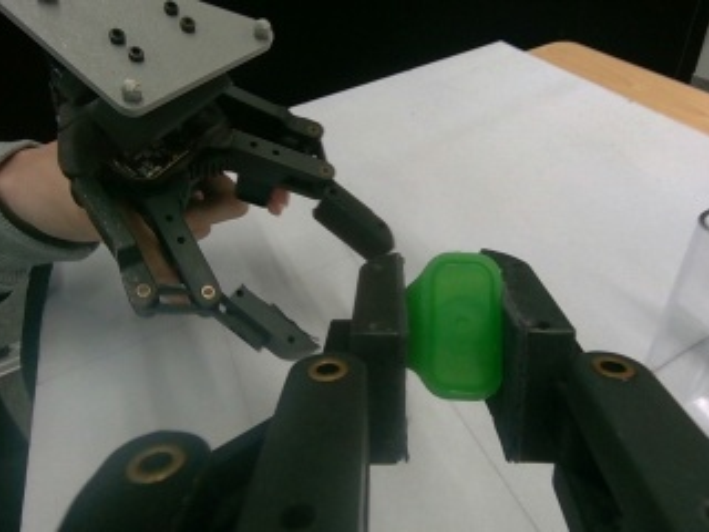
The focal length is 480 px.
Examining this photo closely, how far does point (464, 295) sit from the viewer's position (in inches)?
3.41

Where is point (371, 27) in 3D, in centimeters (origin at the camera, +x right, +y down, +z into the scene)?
(3.3, -44.8, 90.3)

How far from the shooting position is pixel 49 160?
21.5 centimetres

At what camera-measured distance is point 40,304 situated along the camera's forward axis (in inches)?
13.56

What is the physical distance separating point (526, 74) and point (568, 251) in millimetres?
267

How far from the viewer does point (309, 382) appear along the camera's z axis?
0.07 meters

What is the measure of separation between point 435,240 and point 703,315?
17.4cm

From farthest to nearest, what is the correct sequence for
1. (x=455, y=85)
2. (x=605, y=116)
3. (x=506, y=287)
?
(x=455, y=85)
(x=605, y=116)
(x=506, y=287)

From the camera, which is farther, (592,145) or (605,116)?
(605,116)

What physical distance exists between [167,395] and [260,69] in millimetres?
721

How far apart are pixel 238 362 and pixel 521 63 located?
1.399 ft

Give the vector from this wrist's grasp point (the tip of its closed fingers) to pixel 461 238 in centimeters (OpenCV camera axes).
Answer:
(5.3, -2.5, 20.7)

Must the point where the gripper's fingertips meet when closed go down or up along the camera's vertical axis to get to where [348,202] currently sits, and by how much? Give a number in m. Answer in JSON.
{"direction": "up", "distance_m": 0.035}

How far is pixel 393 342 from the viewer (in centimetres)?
7.6

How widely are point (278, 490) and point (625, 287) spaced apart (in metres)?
0.27

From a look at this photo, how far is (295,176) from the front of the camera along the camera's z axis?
0.717ft

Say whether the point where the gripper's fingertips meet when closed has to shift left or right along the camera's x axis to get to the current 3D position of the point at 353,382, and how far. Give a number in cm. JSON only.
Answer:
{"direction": "left", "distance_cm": 1.9}

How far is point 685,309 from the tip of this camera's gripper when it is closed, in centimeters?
12.8

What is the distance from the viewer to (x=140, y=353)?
295 mm

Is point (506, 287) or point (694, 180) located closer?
point (506, 287)

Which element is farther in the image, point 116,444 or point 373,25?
point 373,25

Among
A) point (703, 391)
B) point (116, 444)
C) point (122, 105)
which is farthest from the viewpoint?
point (116, 444)

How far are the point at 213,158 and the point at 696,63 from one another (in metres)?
1.90

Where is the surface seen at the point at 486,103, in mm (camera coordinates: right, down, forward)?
(126, -155, 448)

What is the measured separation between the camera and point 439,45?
98.8 centimetres

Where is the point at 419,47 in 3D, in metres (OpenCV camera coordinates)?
(0.135, -0.445, 0.970)

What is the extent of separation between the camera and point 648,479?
0.05 m
